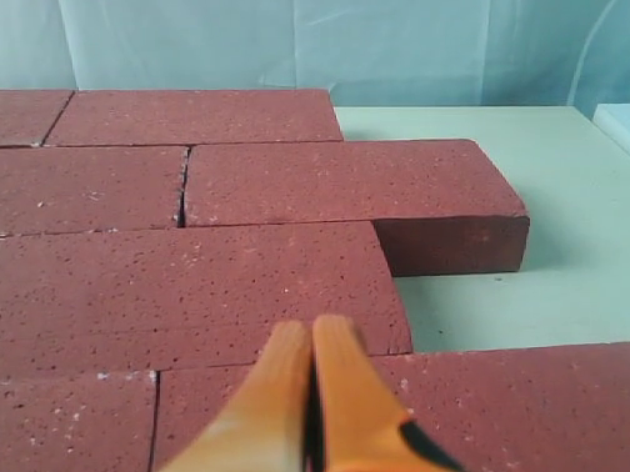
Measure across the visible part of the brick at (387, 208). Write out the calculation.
True span ≈ 22.9 cm
Edges: (186, 213), (522, 205)
Span in pixels = √((522 − 186)² + (213 − 205)²) = 336 px
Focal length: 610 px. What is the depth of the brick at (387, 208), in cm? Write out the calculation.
Depth = focal length × true span ÷ span in pixels = 610 × 22.9 ÷ 336 = 41.6 cm
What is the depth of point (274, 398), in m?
0.085
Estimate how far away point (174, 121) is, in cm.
52.2
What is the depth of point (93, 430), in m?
0.257
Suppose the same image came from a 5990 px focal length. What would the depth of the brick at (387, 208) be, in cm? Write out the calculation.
Depth = focal length × true span ÷ span in pixels = 5990 × 22.9 ÷ 336 = 408.2 cm
